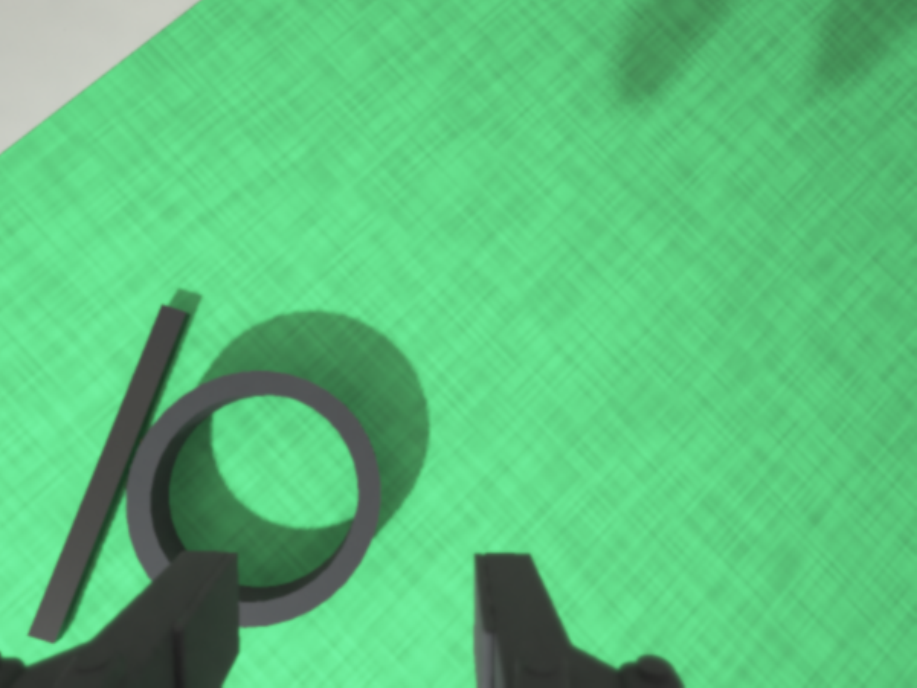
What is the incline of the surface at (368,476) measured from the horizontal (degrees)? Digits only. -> 0
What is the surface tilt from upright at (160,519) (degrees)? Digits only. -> 0
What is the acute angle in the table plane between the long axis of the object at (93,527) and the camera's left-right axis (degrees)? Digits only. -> 72
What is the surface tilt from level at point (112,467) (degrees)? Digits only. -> 0
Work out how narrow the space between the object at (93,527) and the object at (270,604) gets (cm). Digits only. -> 0.7
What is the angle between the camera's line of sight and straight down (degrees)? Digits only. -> 10
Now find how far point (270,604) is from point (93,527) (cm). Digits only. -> 7.7
